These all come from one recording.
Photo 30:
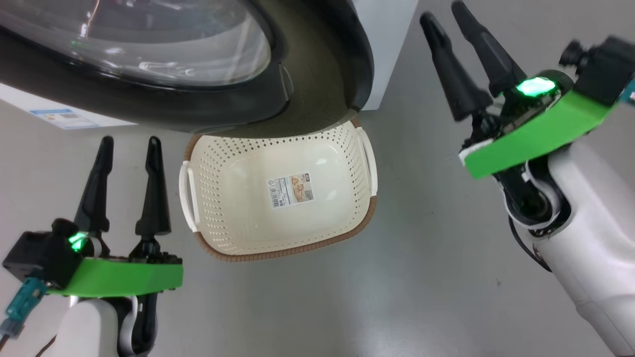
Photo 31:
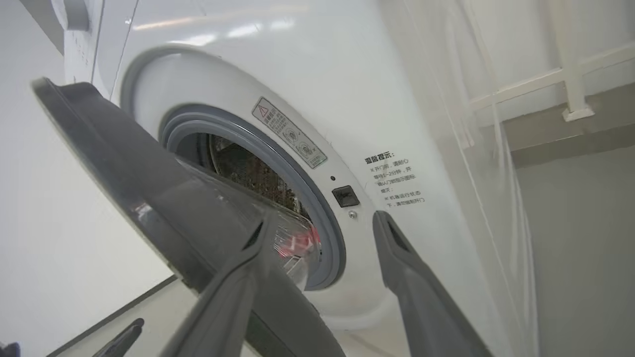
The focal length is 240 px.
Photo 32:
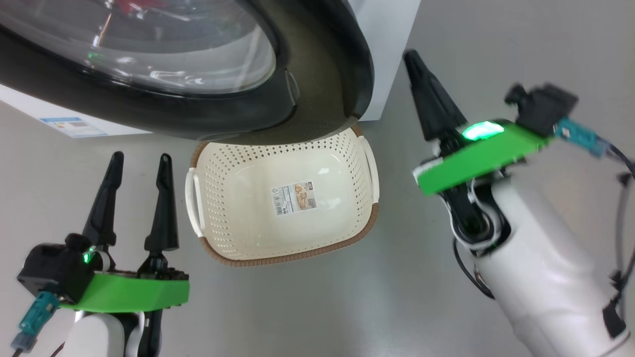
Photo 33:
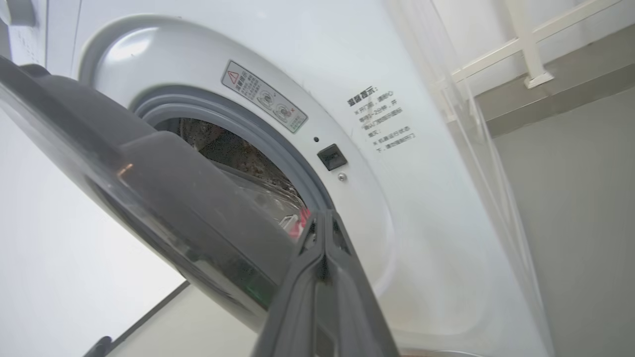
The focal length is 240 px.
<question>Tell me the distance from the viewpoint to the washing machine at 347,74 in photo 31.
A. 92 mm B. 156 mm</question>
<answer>B</answer>
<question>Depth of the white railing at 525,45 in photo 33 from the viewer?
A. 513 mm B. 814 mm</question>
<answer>B</answer>
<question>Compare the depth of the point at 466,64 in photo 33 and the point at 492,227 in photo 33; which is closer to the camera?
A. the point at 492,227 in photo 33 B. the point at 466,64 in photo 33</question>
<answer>A</answer>
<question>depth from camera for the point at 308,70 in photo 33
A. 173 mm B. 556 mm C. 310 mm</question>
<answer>A</answer>
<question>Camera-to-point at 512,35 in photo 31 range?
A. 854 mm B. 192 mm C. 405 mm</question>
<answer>A</answer>
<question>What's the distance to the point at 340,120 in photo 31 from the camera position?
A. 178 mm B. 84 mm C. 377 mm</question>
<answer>A</answer>
